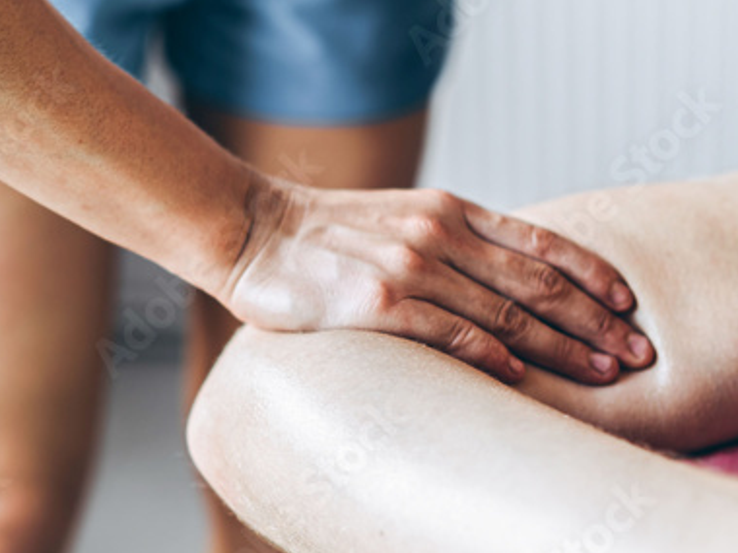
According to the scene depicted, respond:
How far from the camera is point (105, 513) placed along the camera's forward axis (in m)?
2.44

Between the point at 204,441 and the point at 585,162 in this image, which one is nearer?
the point at 204,441

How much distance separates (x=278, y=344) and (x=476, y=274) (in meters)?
0.12

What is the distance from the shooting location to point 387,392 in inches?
30.5

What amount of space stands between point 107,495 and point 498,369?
174 centimetres

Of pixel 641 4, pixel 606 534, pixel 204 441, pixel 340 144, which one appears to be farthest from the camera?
pixel 641 4

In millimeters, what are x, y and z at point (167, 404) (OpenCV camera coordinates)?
(-346, 221, 2741)

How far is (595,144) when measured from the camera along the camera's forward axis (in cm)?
253

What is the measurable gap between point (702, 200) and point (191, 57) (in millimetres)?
549

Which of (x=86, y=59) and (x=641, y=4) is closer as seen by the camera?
(x=86, y=59)

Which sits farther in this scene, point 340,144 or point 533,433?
point 340,144

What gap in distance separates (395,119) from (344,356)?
575 millimetres

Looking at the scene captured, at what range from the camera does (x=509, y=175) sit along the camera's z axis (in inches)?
102

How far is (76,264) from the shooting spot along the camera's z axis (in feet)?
4.01

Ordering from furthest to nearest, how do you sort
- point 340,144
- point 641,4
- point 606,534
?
point 641,4, point 340,144, point 606,534

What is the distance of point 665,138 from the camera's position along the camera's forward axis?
2492mm

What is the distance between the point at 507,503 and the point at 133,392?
2.16 meters

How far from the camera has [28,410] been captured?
4.05 feet

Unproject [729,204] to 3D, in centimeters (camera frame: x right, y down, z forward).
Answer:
(22, -4, 94)

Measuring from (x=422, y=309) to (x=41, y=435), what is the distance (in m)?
0.50

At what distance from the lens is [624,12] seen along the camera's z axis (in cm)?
243

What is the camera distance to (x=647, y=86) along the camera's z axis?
247cm

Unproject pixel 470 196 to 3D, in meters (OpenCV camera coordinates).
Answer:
(0.17, -0.13, 2.61)
